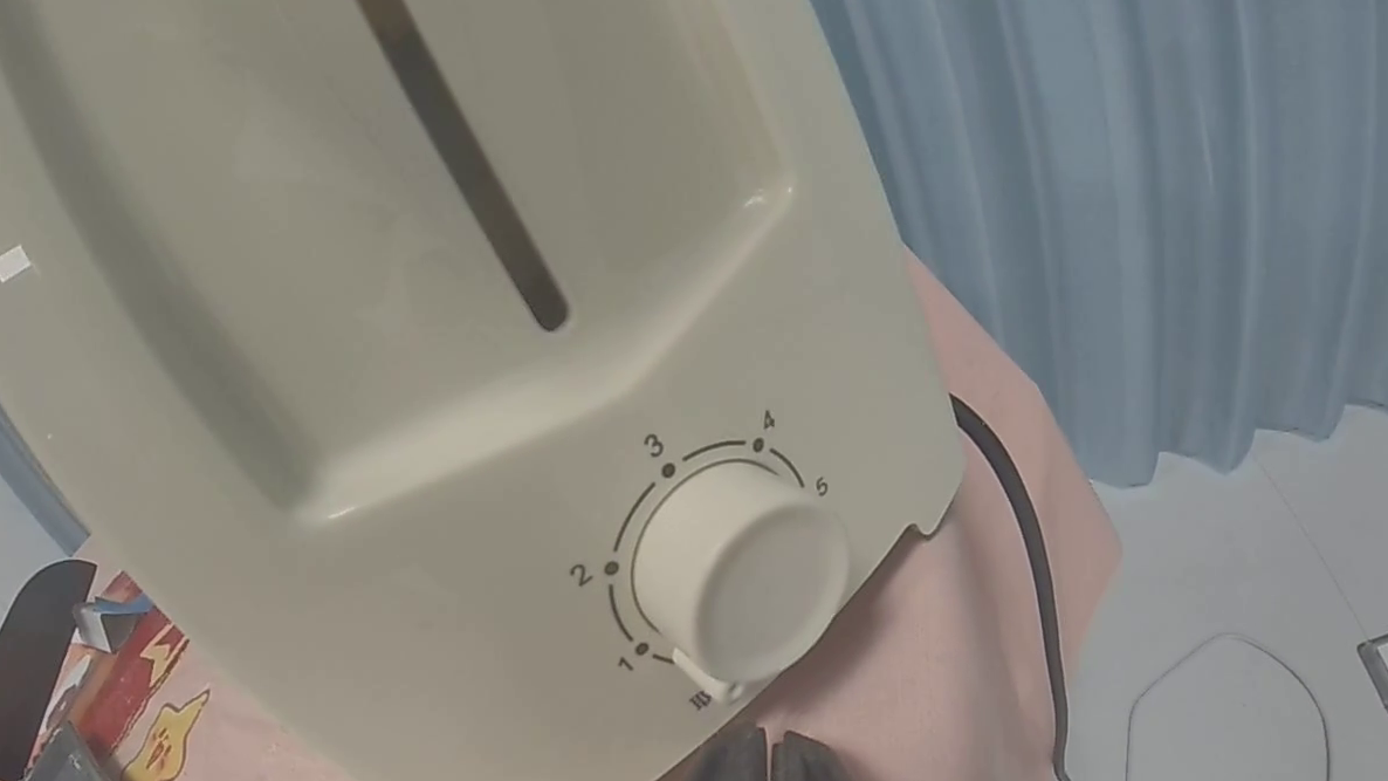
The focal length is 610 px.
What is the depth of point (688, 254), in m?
0.079
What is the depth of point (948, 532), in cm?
12.4
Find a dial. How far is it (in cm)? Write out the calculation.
Pixel: (740, 560)
Endpoints: (680, 658), (795, 485)
Size in pixels = √((795 − 680)² + (658 − 485)²) = 208 px
Real size ≈ 2.8 cm
Depth = focal length × real size ÷ size in pixels = 610 × 2.8 ÷ 208 = 8.2 cm
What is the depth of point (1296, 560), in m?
0.778
